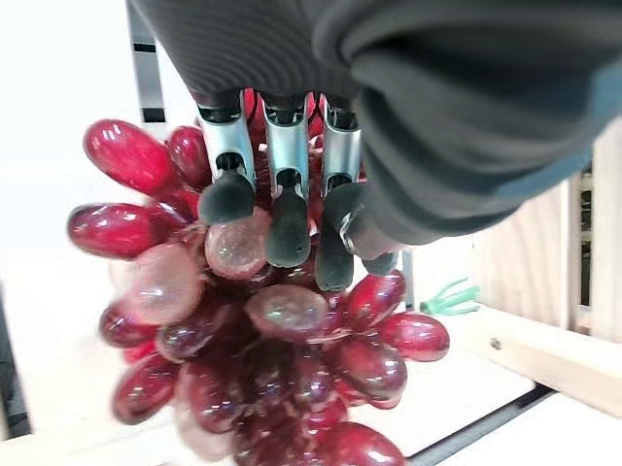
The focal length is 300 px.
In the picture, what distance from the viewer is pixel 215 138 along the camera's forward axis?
0.334 feet

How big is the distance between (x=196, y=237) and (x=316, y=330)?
0.165ft

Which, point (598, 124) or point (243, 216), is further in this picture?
point (243, 216)

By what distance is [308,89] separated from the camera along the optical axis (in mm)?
70

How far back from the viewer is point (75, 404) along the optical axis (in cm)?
12.4

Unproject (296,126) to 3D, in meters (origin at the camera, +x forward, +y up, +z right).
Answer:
(0.108, 0.044, -0.007)

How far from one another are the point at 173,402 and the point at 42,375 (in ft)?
0.206

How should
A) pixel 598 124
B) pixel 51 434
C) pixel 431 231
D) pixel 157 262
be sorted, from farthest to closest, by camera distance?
pixel 51 434, pixel 157 262, pixel 431 231, pixel 598 124

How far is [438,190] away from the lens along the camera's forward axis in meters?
0.052

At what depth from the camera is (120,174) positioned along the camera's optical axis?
0.102 meters

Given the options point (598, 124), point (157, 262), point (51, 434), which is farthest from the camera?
point (51, 434)

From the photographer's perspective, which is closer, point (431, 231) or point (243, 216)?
point (431, 231)

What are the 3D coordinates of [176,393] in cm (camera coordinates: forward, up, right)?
(9.8, -4.5, -4.5)

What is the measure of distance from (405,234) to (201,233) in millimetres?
67

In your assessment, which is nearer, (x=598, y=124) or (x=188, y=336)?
(x=598, y=124)

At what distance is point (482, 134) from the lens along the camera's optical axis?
0.144ft

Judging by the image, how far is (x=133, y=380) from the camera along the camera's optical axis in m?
0.097

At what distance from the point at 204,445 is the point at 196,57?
0.341 ft

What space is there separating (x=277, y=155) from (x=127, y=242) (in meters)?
0.056

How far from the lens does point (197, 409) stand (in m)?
0.087

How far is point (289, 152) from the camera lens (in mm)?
110

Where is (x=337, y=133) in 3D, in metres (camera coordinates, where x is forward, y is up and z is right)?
(0.113, 0.044, 0.007)

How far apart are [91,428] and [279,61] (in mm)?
151
